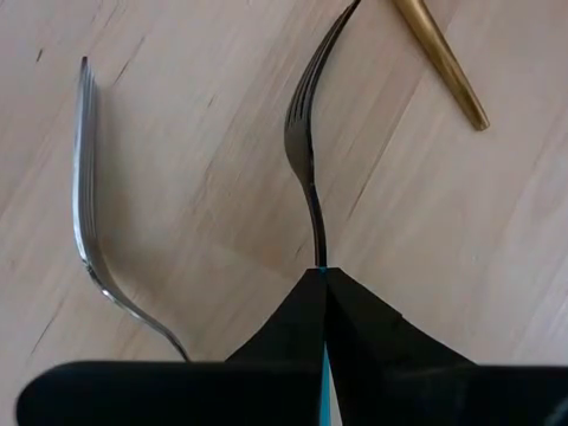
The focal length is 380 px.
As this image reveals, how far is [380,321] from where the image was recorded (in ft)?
0.238

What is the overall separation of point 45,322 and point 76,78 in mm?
73

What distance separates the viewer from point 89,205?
0.113 metres

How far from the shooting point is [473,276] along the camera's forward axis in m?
0.123

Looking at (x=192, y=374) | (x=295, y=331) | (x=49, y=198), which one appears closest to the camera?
(x=192, y=374)

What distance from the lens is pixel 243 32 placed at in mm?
117

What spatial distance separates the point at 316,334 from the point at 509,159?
0.317 ft

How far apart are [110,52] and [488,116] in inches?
4.69

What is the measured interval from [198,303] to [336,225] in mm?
49

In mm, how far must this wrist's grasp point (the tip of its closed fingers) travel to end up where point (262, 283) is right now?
19

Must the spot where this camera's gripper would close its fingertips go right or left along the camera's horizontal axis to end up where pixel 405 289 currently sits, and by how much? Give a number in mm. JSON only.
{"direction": "right", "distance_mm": 28}

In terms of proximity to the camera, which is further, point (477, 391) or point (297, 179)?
point (297, 179)

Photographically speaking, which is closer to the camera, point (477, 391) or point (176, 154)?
point (477, 391)

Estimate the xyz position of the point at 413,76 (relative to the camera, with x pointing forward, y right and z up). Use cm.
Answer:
(12.1, 4.1, 4.3)

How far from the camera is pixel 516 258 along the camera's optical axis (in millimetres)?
124

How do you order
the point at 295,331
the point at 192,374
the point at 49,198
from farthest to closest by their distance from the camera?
the point at 49,198
the point at 295,331
the point at 192,374

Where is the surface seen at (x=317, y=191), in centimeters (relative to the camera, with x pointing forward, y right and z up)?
(11.9, 1.0, 0.7)

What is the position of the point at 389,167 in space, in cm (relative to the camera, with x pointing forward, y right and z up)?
(12.1, 3.3, 1.4)

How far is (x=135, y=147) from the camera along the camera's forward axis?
0.115 meters

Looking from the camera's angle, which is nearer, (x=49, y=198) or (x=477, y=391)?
(x=477, y=391)

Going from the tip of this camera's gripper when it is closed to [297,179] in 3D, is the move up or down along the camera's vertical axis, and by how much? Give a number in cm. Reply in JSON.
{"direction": "up", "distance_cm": 3.1}

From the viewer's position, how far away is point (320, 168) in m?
0.119

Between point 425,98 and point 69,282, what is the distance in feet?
0.404

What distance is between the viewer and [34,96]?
0.370 feet

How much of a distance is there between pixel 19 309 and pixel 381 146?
0.120 m

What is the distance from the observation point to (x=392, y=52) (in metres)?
0.120

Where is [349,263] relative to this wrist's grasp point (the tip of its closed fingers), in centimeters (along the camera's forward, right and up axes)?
(1.1, 1.0, 0.4)
